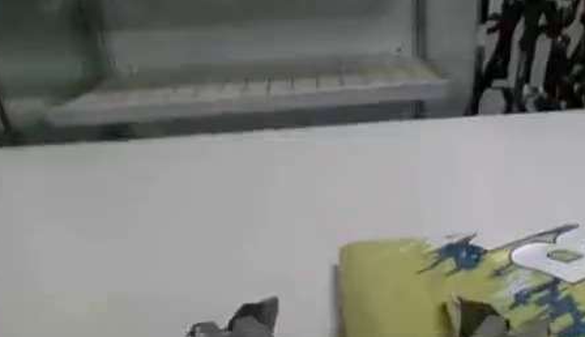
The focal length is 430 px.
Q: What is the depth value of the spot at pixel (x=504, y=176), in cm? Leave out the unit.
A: 37.7
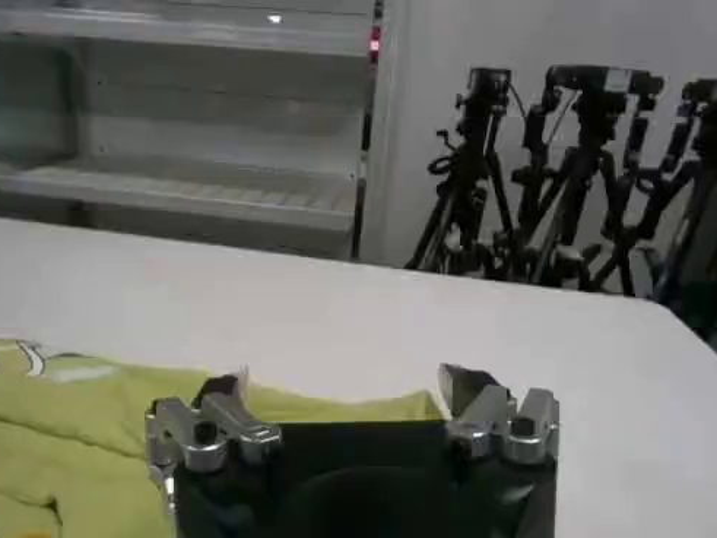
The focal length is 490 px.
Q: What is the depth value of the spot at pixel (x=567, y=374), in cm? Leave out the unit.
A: 44.1
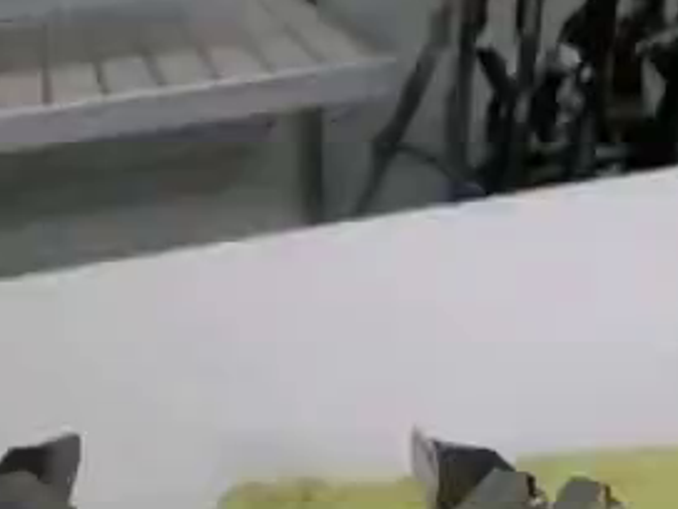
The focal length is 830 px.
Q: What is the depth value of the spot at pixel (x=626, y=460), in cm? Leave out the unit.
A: 28.2
